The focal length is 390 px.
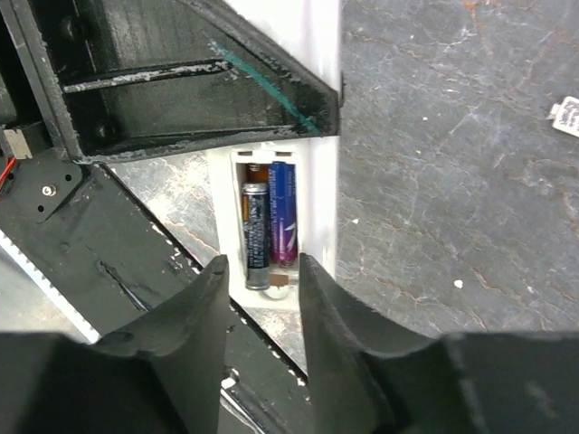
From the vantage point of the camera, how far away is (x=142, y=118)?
0.125 m

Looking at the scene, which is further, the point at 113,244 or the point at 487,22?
the point at 113,244

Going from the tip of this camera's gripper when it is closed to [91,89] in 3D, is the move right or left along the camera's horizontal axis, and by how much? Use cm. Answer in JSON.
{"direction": "left", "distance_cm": 4.8}

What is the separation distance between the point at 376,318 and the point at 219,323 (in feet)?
0.128

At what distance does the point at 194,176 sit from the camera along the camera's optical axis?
33.2cm

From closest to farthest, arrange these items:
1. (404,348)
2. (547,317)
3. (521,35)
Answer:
(404,348), (521,35), (547,317)

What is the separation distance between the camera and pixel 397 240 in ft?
1.070

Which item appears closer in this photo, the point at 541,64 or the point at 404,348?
the point at 404,348

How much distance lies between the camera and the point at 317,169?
0.447 feet

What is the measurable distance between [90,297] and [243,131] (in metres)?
0.302

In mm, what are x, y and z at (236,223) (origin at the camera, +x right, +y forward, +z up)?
(-21, 151, -3)

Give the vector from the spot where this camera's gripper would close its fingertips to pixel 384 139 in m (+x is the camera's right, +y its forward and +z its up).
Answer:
(0.085, 0.167, 0.079)

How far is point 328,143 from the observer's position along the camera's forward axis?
13.3cm

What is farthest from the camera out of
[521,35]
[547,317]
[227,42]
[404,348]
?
[547,317]

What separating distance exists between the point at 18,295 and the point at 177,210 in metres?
0.183

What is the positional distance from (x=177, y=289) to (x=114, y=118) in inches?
9.60

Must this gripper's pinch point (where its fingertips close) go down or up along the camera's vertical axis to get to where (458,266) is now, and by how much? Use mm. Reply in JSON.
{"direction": "down", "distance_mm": 23}

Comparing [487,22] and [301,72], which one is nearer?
[301,72]

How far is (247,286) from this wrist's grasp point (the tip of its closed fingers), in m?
0.020

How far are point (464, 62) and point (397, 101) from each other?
2.21 inches

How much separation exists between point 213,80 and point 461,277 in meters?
0.281

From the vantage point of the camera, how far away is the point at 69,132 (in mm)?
114

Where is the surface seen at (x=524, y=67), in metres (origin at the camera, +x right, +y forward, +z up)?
(0.176, 0.302, 0.113)

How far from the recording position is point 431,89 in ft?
1.013

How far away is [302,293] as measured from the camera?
12.4 centimetres

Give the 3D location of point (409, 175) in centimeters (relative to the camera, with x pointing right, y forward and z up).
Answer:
(9.5, 31.9, 3.3)

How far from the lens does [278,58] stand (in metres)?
0.110
